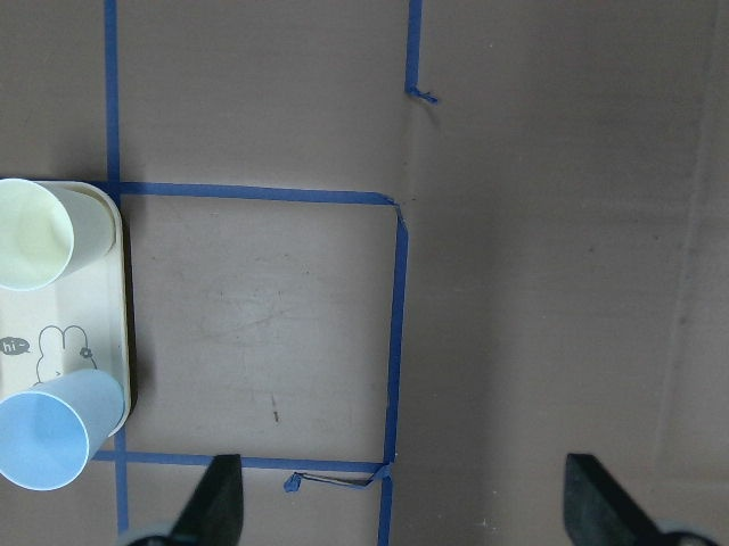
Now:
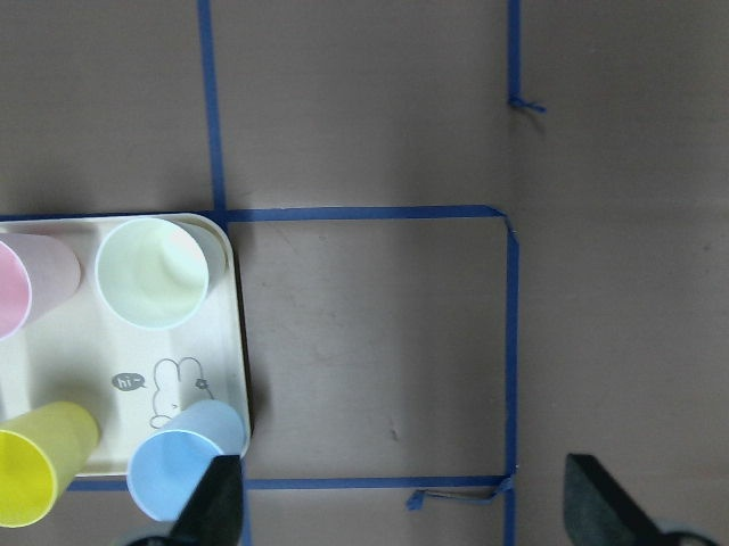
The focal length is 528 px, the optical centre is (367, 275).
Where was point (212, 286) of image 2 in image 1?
[94, 254]
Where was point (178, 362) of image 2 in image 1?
[63, 329]
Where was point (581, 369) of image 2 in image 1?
[464, 362]
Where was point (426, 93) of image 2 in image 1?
[322, 79]
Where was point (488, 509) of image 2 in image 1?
[364, 495]
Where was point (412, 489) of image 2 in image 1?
[291, 471]
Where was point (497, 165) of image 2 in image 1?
[389, 155]
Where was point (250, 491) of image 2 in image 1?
[128, 464]
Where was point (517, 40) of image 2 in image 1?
[413, 33]
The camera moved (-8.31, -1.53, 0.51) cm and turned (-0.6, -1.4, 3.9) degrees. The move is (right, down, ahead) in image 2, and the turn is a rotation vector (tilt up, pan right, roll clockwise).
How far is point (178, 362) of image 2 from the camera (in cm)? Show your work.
In image 1: (63, 329)
Lens distortion: small
Without the rotation = (63, 329) rotated by (0.6, 1.4, -3.9) degrees = (84, 343)
Disparity in x = 84 − 178 = -94 px
Pixels from centre = 84 − 367 = -283 px
Depth = (focal length × move right − pixels from centre × move ahead) / disparity = (528 × (-8.31) − (-283) × 0.51) / (-94) = (-4387.68 − (-144.33)) / (-94) = -4243.35 / (-94) = 45.1 cm
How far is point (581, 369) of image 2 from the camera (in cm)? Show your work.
In image 1: (464, 362)
Lens distortion: small
Without the rotation = (464, 362) rotated by (0.6, 1.4, -3.9) degrees = (483, 349)
Disparity in x = 483 − 581 = -98 px
Pixels from centre = 483 − 367 = 116 px
Depth = (focal length × move right − pixels from centre × move ahead) / disparity = (528 × (-8.31) − 116 × 0.51) / (-98) = (-4387.68 − 59.16) / (-98) = -4446.84 / (-98) = 45.4 cm
